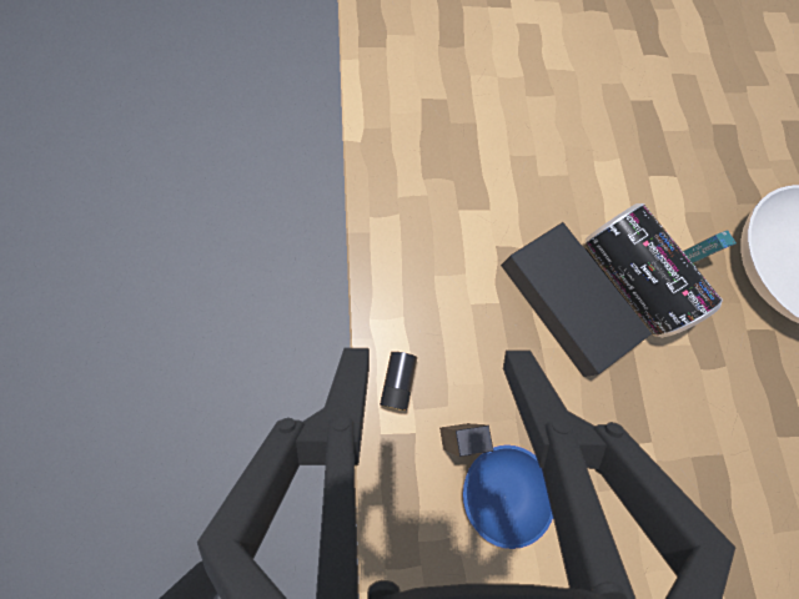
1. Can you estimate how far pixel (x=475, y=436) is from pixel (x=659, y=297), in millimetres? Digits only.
222
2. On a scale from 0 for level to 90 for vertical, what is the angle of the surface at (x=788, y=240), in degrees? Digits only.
2
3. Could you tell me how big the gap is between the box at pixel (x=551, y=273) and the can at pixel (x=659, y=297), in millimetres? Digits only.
6
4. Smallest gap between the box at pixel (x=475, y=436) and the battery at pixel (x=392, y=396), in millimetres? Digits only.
35
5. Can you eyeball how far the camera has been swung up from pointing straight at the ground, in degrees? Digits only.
16
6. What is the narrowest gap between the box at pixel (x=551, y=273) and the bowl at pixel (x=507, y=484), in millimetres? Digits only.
96
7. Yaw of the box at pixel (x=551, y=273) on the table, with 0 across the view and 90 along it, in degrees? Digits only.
56
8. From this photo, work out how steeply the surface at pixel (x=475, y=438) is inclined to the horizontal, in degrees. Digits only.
0
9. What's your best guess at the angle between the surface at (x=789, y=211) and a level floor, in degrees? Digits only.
41
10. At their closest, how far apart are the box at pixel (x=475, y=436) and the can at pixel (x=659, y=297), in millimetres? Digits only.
200
